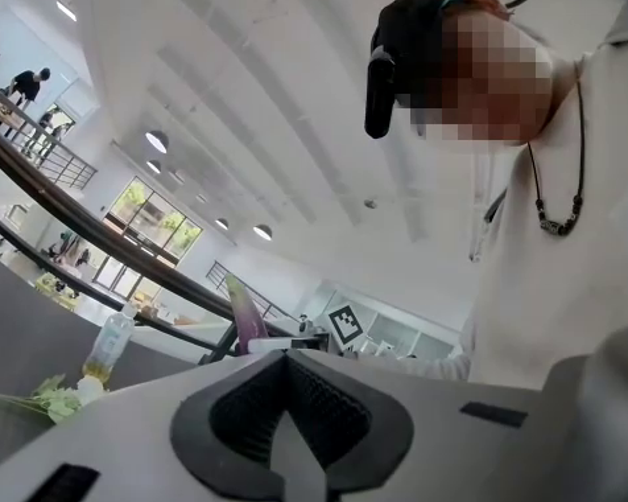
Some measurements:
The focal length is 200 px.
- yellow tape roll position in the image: Not in this picture
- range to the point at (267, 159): 4.03 m
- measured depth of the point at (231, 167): 4.65 m
